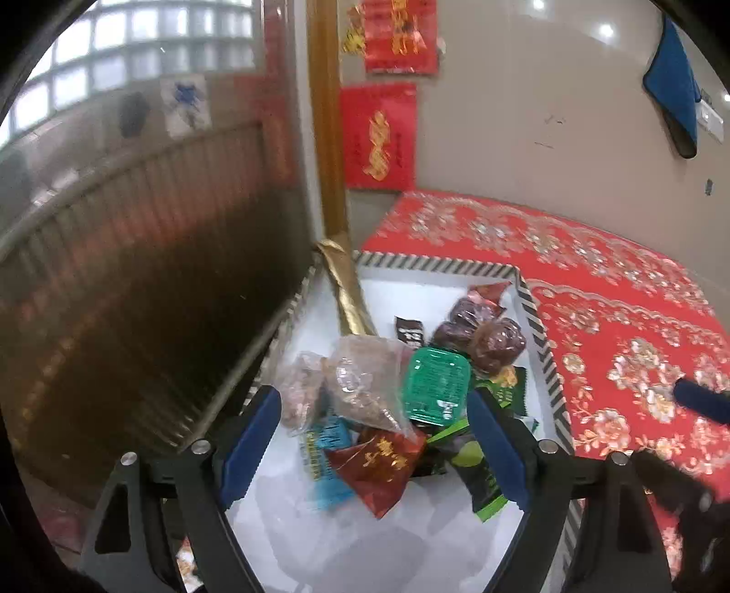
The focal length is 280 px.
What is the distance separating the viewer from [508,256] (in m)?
0.373

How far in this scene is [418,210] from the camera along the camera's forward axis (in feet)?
1.628

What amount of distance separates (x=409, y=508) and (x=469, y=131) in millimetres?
643

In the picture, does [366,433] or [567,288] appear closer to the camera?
[366,433]

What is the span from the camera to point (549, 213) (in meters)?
0.526

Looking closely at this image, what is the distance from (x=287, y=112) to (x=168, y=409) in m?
0.572

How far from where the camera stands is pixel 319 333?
0.264 metres

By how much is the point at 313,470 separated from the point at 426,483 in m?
0.076

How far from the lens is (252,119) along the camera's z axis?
35.4 centimetres

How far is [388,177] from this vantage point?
589 millimetres

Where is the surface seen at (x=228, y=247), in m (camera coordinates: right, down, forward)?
(-0.235, -0.109, 0.408)

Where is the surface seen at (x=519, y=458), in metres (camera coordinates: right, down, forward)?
(0.043, 0.042, 0.065)

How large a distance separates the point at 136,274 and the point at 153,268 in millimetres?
28

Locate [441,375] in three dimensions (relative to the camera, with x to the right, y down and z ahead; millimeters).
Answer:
(48, 43, 187)

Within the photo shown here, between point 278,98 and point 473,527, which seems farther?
point 278,98

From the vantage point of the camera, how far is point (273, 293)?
0.566m

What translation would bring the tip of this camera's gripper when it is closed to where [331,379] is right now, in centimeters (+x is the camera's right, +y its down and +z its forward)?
(-2.3, 0.3, 2.6)

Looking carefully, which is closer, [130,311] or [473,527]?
[473,527]

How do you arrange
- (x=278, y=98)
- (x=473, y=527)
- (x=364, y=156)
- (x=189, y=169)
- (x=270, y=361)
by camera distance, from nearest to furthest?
(x=473, y=527) → (x=270, y=361) → (x=189, y=169) → (x=278, y=98) → (x=364, y=156)

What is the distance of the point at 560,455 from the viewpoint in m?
0.062

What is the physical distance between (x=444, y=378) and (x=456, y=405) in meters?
0.021

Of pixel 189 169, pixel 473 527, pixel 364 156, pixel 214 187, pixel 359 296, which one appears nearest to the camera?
pixel 473 527

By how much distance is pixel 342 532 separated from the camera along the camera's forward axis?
0.137 metres

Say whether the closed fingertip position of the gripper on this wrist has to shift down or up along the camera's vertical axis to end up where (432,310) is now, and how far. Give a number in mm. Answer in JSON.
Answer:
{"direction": "up", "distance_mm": 38}

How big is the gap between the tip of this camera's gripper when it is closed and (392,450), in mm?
43

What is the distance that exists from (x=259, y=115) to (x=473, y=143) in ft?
1.426

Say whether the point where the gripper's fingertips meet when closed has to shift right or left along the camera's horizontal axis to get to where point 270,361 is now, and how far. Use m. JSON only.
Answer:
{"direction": "left", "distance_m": 0.076}
